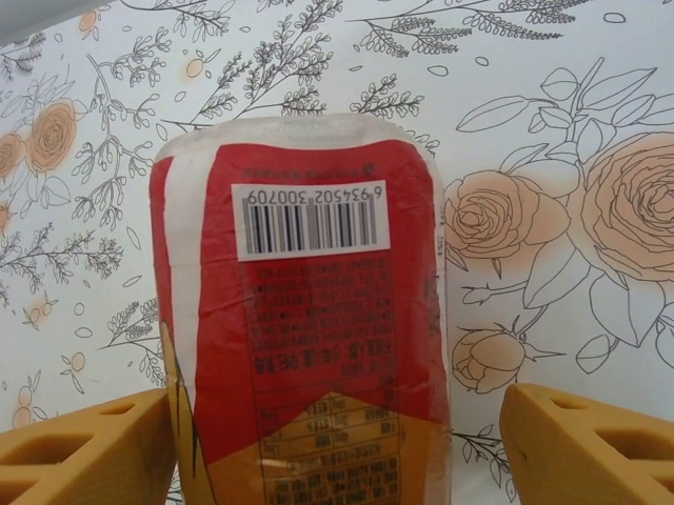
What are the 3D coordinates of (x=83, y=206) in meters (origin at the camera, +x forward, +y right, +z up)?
(0.194, -0.117, 0.022)

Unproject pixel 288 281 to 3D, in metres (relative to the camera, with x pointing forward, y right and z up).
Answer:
(0.065, -0.007, -0.005)

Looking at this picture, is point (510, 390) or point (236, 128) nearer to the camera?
point (236, 128)

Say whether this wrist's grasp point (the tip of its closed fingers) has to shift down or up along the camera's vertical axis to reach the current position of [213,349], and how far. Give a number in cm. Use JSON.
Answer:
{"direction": "up", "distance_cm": 1.9}

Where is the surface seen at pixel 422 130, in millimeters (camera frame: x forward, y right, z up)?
(130, 28, 38)

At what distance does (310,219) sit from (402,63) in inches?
3.77

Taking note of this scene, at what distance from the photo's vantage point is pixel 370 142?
70mm

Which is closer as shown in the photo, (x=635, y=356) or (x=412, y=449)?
(x=412, y=449)

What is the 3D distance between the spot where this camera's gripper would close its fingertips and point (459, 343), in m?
0.040

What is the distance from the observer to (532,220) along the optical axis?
0.367ft

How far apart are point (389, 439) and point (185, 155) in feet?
0.189

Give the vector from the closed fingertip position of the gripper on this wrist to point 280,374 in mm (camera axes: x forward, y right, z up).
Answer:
(-28, -10, 16)

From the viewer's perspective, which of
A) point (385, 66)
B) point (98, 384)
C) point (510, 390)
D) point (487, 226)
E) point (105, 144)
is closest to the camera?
point (510, 390)

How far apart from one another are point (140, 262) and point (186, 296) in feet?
0.387

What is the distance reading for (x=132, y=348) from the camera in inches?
6.48

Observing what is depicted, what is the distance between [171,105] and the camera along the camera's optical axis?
18.1 centimetres

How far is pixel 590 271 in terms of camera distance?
10.4cm

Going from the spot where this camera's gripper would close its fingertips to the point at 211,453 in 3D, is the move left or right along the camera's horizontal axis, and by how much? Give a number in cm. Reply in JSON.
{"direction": "left", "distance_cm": 2.2}

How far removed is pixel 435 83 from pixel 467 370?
88 millimetres

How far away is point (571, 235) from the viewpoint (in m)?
0.107

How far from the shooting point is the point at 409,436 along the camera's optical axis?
2.78 inches

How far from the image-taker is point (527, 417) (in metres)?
0.082

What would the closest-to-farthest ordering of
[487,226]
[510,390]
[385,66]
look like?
[510,390] < [487,226] < [385,66]

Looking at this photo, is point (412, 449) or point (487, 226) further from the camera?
point (487, 226)

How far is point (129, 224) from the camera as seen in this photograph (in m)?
0.178

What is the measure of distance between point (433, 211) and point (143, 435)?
2.69 inches
